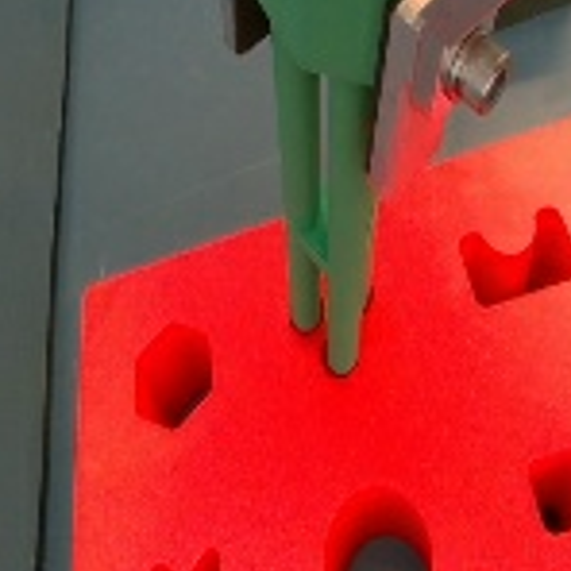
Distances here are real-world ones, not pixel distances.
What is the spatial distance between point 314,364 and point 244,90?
0.183 m

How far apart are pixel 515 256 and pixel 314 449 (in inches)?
3.83

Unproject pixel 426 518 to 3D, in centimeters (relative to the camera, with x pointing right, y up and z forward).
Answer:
(4.7, -5.8, 20.7)

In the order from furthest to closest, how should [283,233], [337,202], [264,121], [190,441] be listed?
[264,121] → [283,233] → [190,441] → [337,202]

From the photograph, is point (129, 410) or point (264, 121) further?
point (264, 121)

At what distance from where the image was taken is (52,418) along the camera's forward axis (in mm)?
309

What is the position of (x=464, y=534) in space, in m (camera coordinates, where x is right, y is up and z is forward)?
(0.059, -0.061, 0.203)

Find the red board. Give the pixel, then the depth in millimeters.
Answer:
(268, 503), 220 millimeters

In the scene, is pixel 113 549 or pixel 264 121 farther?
pixel 264 121

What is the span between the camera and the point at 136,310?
0.264 m

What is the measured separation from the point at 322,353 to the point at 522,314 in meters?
0.076

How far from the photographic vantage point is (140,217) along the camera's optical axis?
35.1 cm

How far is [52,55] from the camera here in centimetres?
40.6

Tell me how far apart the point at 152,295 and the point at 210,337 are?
0.034 metres

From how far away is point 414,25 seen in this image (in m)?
0.104

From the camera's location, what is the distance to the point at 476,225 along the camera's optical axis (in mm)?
247

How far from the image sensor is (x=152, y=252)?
33.9 centimetres

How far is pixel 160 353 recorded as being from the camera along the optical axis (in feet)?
0.858
